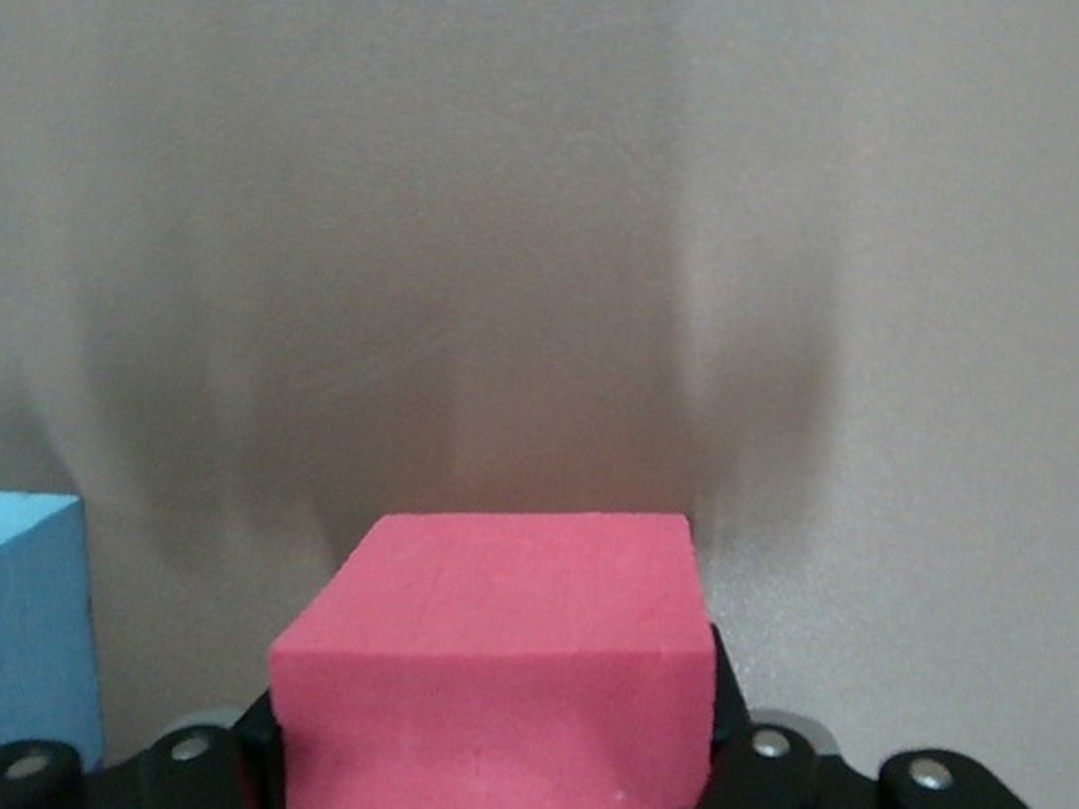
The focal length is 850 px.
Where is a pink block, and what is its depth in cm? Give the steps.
Pixel: (493, 690)
Opposite edges: (275, 701), (711, 701)
Size in the image = 711 - 275 = 436 px
Physical size ≈ 6.0 cm
Distance from the camera = focal length × physical size / size in the image = 850 × 6.0 / 436 = 11.7 cm
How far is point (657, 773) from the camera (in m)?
0.114
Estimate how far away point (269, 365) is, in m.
0.164
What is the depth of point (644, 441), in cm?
16.4
